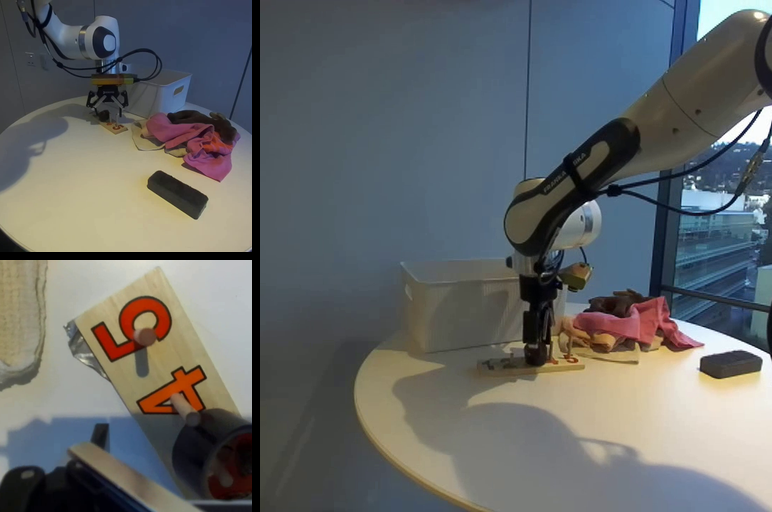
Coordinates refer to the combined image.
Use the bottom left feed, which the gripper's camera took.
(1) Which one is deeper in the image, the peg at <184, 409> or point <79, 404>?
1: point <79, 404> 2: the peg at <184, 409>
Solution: 1
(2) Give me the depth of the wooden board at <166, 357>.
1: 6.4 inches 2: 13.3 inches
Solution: 1
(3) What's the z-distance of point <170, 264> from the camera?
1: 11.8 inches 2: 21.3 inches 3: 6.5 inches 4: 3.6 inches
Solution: 3
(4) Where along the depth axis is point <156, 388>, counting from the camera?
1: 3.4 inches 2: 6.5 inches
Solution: 2
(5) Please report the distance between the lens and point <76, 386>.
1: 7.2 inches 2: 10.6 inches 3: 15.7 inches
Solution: 1
